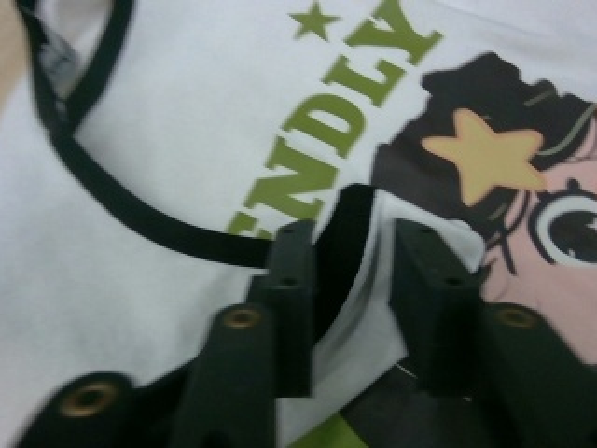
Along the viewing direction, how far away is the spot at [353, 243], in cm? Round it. 10 cm from the camera.
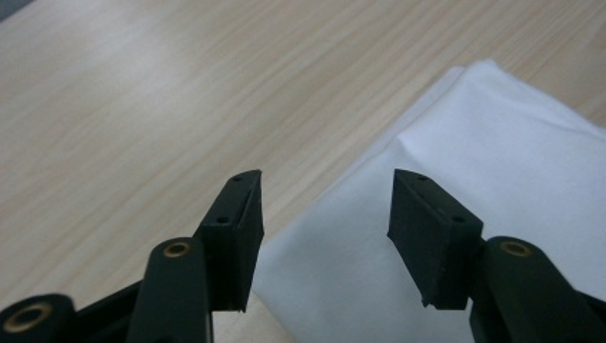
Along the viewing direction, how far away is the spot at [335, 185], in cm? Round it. 15 cm from the camera.
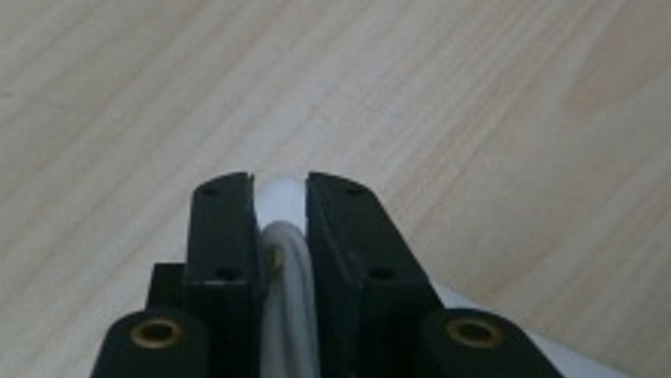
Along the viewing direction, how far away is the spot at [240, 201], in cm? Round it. 10 cm from the camera.
